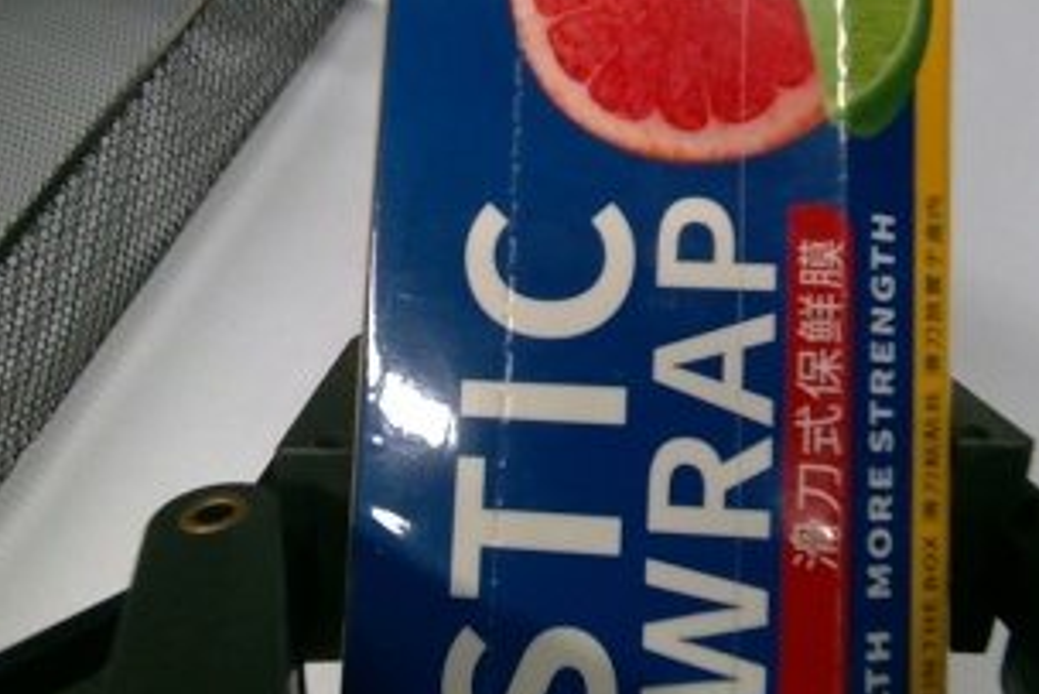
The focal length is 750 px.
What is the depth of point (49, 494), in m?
0.219
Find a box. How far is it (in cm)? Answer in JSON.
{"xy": [647, 329], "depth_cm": 7.0}
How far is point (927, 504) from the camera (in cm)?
6.9
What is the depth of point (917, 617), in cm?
6.8
